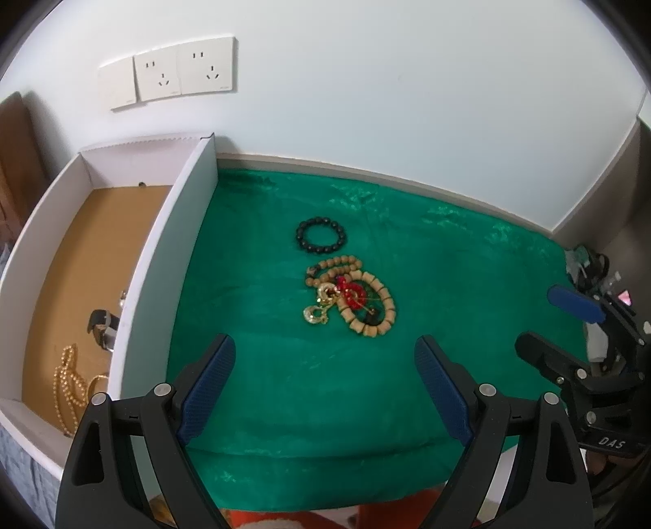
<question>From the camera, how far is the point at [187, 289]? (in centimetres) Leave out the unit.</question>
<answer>29</answer>
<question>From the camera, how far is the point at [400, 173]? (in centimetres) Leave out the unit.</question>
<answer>42</answer>
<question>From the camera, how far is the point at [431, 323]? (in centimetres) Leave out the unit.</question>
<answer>33</answer>
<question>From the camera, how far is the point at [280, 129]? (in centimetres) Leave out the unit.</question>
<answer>35</answer>
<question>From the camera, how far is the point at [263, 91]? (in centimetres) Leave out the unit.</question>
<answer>29</answer>
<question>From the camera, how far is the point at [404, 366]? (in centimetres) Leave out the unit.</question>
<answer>29</answer>
